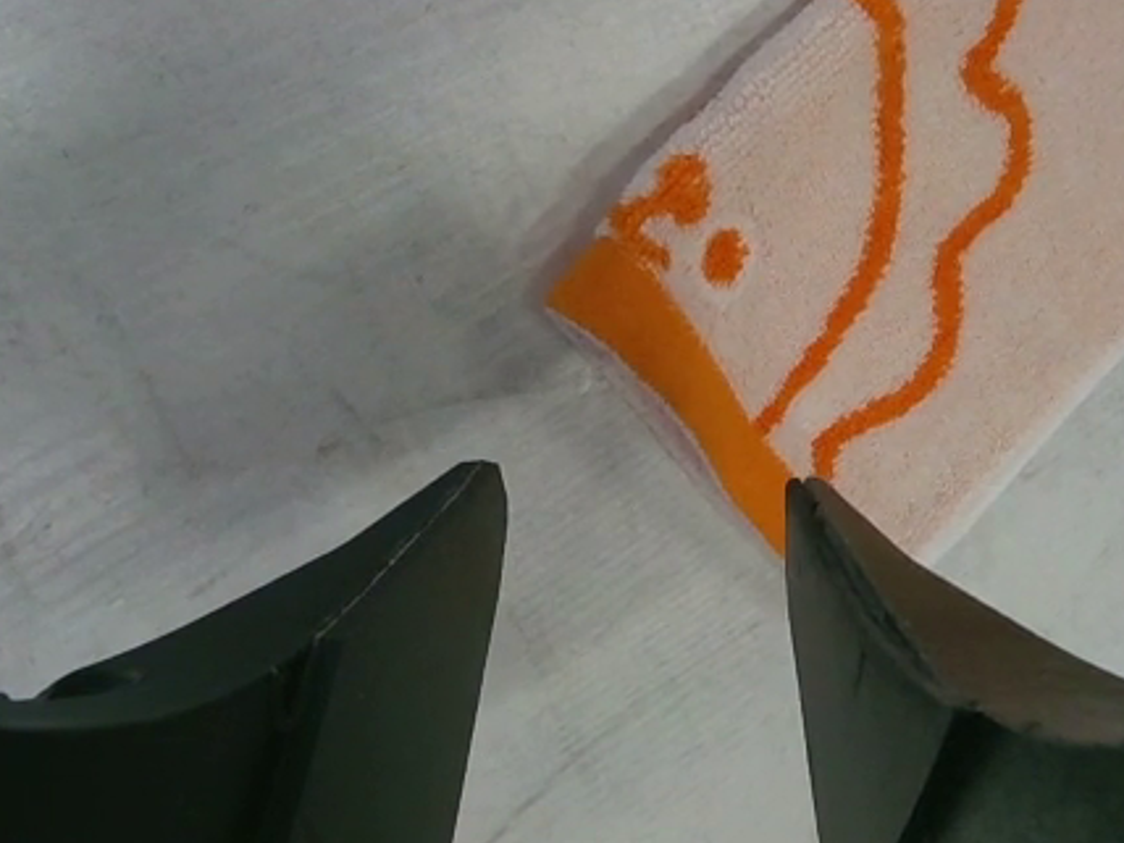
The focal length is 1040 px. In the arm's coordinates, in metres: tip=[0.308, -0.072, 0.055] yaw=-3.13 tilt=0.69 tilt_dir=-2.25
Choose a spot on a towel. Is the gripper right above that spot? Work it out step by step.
Towel: at (1004, 140)
Spot straight below the gripper: (537, 393)
Offset right in the image ~ 0.099 m
Offset up in the image ~ 0.040 m
Image right, in the arm's axes = (cos(yaw), sin(yaw)) = (cos(-3.13), sin(-3.13)) = (-1.000, -0.012)
Image up, in the arm's axes = (-sin(yaw), cos(yaw)) = (0.012, -1.000)
Move = offset right * image right + offset up * image up = 0.099 * (-1.000, -0.012) + 0.040 * (0.012, -1.000) = (-0.099, -0.041) m
Goal = tip + move = (0.308, -0.072) + (-0.099, -0.041) = (0.209, -0.113) m
Distance to move = sqrt((-0.099)**2 + (-0.041)**2) = 0.107 m
Lined up (within 0.02 m)? 0.107 >= 0.02, so no
